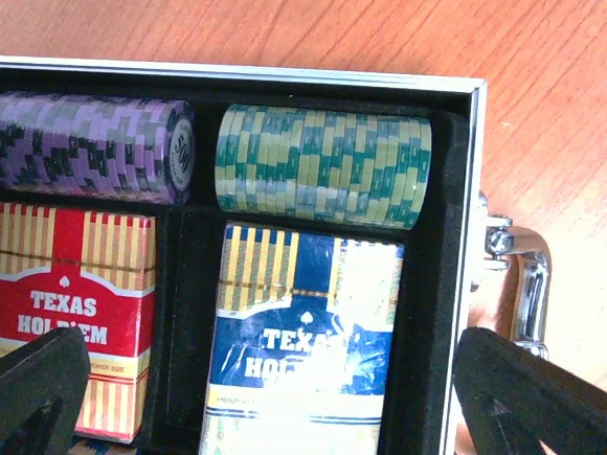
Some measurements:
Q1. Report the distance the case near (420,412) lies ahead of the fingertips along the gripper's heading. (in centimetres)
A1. 2.5cm

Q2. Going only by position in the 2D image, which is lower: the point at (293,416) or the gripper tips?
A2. The point at (293,416)

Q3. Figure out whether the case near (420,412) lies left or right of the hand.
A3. Right

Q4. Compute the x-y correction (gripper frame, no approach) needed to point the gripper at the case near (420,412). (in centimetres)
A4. 5.1cm right; 5.2cm down

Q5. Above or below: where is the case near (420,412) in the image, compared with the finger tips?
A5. Below

